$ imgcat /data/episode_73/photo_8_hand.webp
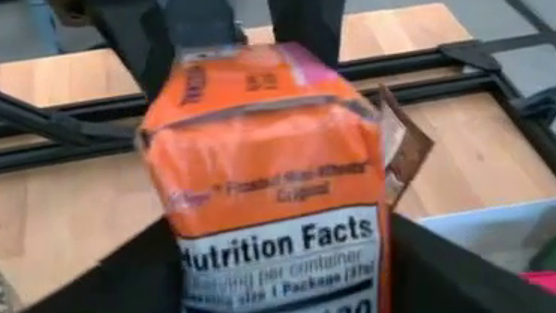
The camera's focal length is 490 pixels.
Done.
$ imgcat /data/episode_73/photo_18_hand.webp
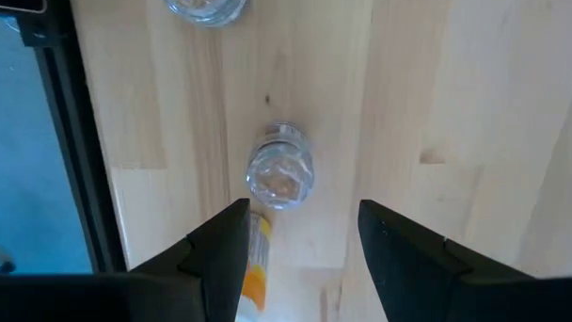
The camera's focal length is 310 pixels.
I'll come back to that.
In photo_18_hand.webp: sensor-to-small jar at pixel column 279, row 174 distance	6.6 in.
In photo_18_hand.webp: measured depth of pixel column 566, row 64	7.9 in.
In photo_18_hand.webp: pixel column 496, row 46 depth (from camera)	7.7 in.
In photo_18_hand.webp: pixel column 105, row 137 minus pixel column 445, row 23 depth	1.2 in.
